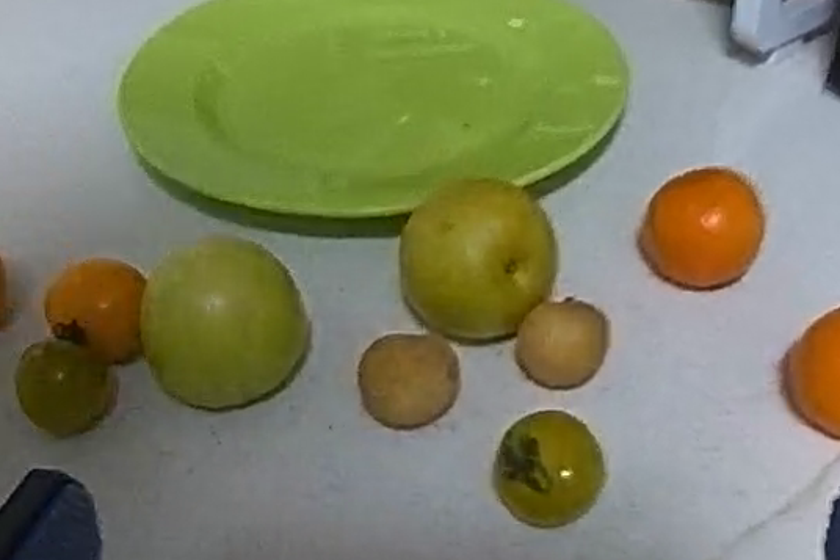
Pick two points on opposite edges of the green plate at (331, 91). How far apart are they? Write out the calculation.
True size ≈ 21.6 cm
Opposite edges: (119, 92), (626, 92)
Size in pixels = 626 - 119 = 507 px
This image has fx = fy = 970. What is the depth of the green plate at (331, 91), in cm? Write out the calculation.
Distance from the camera = focal length × true size / size in pixels = 970 × 21.6 / 507 = 41.3 cm
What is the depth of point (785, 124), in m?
0.417
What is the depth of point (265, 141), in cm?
39.2
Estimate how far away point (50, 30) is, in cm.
49.8
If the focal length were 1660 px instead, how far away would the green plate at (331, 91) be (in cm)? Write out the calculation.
Distance from the camera = focal length × true size / size in pixels = 1660 × 21.6 / 507 = 70.7 cm
